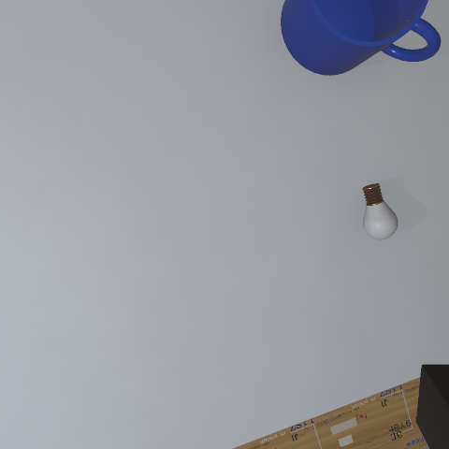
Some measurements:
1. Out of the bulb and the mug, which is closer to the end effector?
bulb
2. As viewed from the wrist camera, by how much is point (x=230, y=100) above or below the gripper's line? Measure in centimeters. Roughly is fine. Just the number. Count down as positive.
-9
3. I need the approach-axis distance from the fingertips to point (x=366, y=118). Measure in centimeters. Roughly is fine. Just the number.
32
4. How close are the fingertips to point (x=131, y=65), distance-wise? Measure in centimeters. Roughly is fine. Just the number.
33
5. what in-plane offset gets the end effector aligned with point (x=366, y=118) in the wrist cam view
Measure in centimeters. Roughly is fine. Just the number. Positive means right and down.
(11, -8)
